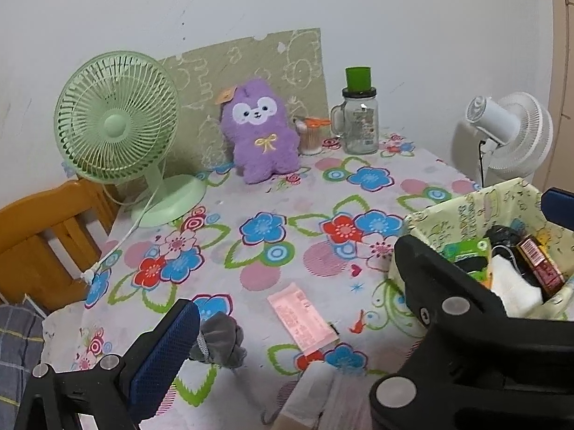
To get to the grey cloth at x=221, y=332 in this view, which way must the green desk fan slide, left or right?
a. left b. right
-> b. right
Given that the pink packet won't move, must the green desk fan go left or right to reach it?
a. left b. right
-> b. right
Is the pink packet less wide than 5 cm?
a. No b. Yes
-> b. Yes
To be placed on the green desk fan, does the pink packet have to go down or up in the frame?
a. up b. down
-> a. up
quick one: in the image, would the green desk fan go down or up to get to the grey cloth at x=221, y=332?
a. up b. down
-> b. down
